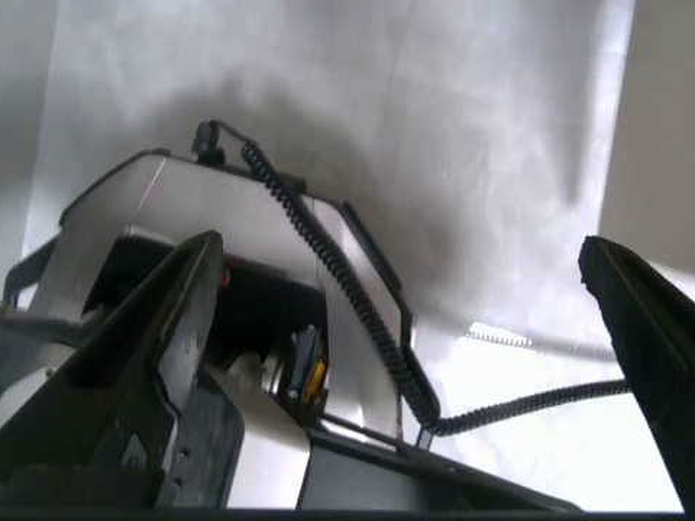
pixel (229, 109)/pixel (342, 220) closer to camera:
pixel (342, 220)
estimated depth of pixel (411, 106):
71.9 cm
point-to-point distance pixel (197, 93)–pixel (411, 106):
34.6 cm
camera-to-pixel (440, 191) distance:
72.9 cm
